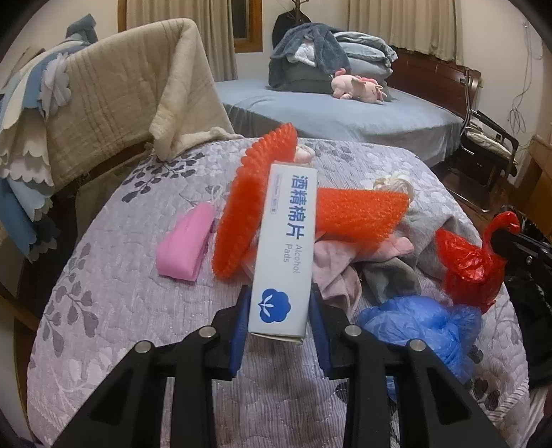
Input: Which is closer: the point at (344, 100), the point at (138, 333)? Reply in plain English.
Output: In the comparison between the point at (344, 100) and the point at (138, 333), the closer to the camera is the point at (138, 333).
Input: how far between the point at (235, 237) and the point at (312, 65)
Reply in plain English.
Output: Measured point to point, the point at (235, 237) and the point at (312, 65) are 1.374 meters apart.
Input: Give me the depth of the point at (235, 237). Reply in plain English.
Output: Relative to the camera, the point at (235, 237) sits at a depth of 0.137 meters.
